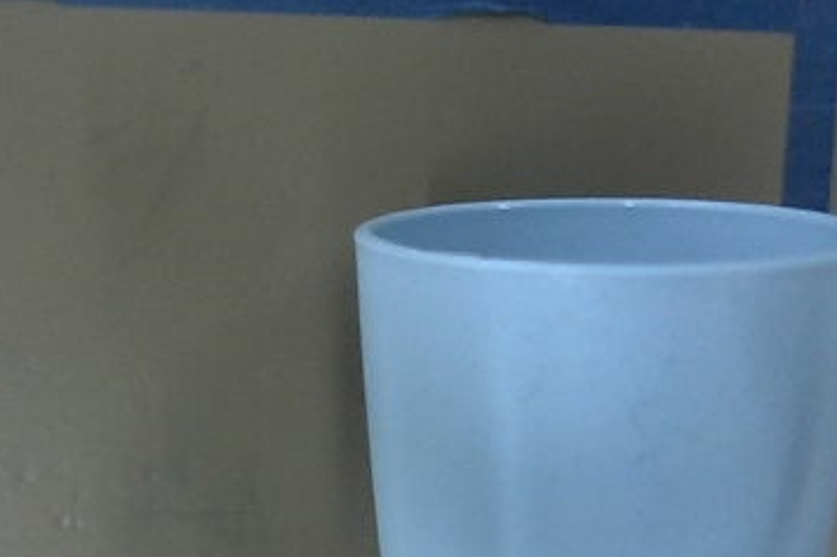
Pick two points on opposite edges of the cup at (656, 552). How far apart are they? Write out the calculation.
True size ≈ 6.7 cm
Edge pixels: (382, 552), (826, 552)
Apparent size = 826 − 382 = 444 px
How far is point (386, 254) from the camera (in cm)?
15.8
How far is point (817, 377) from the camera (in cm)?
14.7
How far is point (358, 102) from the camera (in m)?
0.205
